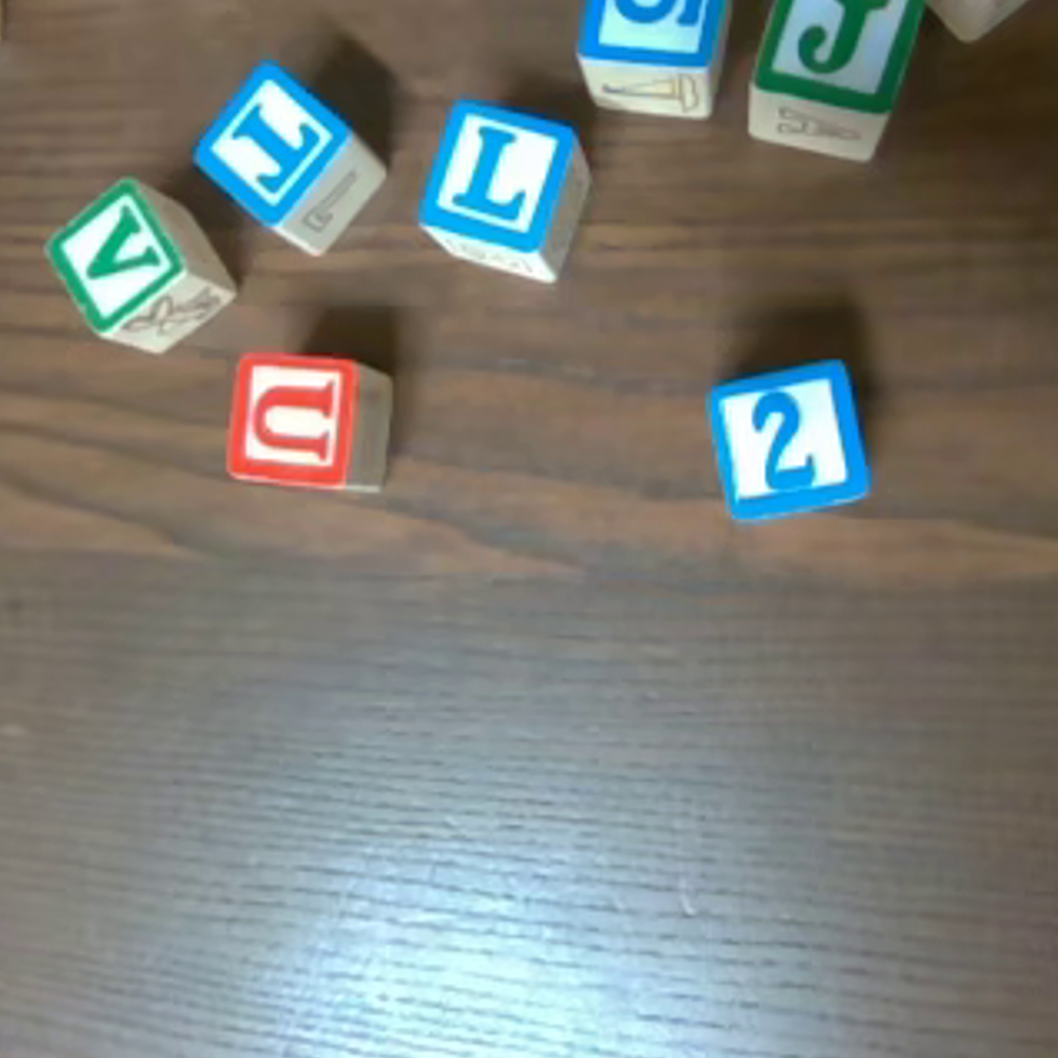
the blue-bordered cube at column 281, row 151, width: 1.5 inches
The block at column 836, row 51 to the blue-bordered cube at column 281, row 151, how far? 5.0 inches
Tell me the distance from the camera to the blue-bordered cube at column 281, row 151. 10.1 inches
